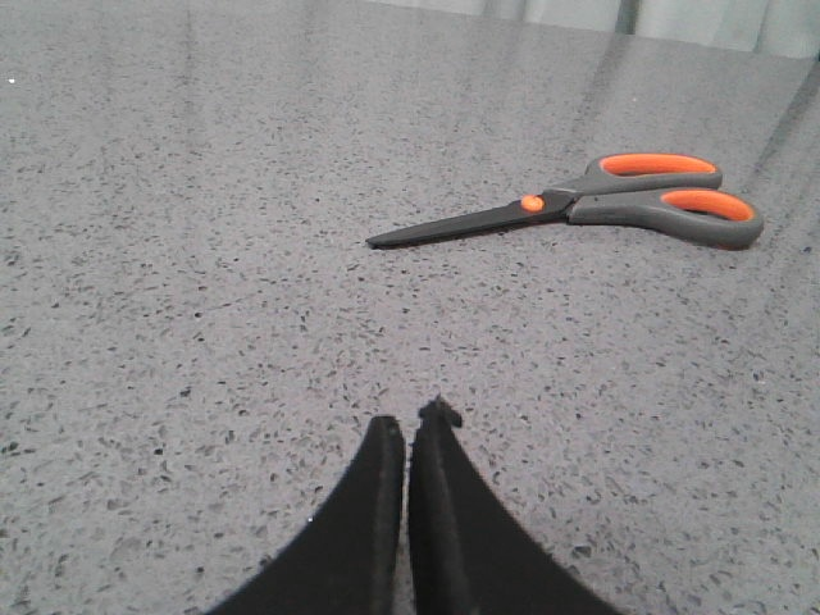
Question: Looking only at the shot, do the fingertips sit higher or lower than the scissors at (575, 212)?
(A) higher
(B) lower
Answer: (B)

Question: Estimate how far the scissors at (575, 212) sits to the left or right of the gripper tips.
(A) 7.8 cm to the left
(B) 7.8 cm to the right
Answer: (B)

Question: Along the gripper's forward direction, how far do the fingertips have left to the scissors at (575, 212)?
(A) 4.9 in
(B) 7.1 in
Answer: (B)

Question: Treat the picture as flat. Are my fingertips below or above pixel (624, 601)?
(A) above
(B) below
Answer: (A)

